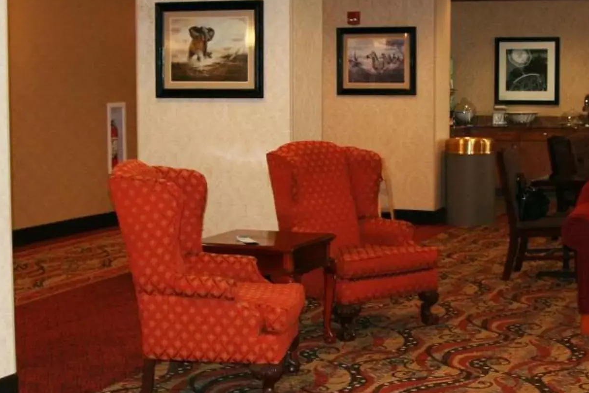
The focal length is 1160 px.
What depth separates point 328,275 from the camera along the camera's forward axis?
7.02 meters

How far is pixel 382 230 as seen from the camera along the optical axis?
25.9ft

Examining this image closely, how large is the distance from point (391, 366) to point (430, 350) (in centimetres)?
46

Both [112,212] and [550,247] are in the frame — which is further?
[112,212]

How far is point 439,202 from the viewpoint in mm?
13171

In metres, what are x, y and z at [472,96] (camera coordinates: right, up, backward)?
(2.65, 1.48, -17.09)

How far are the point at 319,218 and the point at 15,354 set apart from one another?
241 centimetres

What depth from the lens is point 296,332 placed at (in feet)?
19.2

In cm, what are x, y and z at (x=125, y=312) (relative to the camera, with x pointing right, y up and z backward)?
(-117, -81, -818)

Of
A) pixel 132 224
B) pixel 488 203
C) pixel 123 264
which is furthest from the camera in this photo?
pixel 488 203

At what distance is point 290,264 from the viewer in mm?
6411

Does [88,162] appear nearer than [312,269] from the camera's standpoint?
No

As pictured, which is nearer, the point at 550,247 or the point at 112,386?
the point at 112,386

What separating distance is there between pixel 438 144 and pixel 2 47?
26.2ft

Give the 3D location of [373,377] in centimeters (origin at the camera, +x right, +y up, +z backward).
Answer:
(43, -98, -626)

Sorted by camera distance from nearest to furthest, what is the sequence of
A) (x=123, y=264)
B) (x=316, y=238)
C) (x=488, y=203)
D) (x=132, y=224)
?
(x=132, y=224) < (x=316, y=238) < (x=123, y=264) < (x=488, y=203)

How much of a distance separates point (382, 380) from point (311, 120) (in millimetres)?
3376

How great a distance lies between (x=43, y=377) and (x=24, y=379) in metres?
0.10

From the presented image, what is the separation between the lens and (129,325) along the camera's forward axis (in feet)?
25.4

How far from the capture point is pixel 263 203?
892cm

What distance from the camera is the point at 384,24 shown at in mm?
13005

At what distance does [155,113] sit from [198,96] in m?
0.43

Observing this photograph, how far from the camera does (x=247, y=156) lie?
8962 mm
